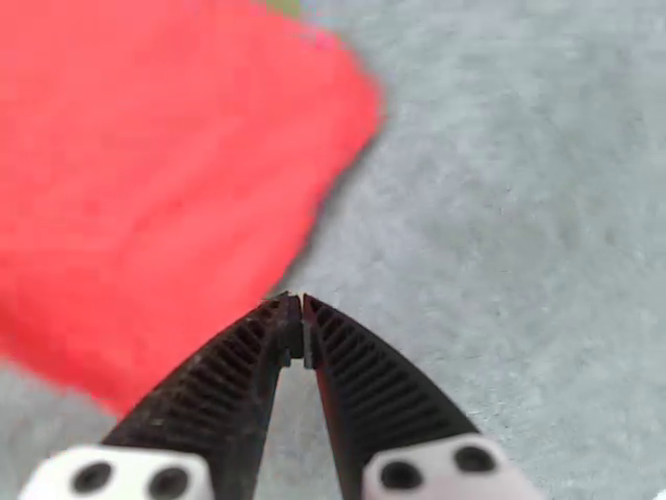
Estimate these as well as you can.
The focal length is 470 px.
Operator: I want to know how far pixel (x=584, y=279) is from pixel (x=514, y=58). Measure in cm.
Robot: It's about 14 centimetres.
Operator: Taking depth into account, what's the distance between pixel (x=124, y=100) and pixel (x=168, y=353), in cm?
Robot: My estimate is 13 centimetres.
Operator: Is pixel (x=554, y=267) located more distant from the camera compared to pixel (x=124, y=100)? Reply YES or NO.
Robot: YES
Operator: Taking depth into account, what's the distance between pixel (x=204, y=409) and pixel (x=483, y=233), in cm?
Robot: Roughly 21 centimetres in a straight line.
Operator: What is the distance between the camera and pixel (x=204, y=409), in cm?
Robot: I'd say 9 centimetres.
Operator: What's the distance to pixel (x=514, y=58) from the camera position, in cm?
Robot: It's about 24 centimetres away.
